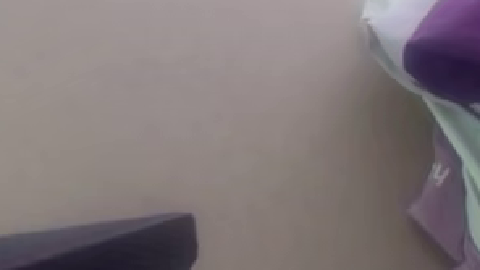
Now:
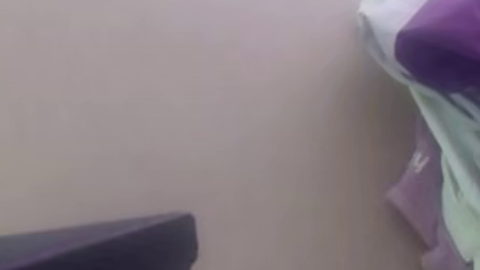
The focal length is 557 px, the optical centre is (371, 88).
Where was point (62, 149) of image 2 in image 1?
[63, 197]
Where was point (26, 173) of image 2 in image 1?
[29, 226]
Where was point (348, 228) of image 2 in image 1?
[370, 251]
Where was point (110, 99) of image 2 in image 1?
[108, 138]
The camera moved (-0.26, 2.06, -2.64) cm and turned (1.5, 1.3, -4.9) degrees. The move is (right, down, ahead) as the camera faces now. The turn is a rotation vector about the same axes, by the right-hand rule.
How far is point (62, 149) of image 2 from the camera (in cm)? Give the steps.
Match in image 1: (63, 197)
Lens distortion: too large to triangulate
Depth by eye: about 35.3 cm
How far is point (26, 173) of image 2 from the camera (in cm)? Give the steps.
Match in image 1: (29, 226)
Lens distortion: too large to triangulate
Depth by eye: about 33.5 cm
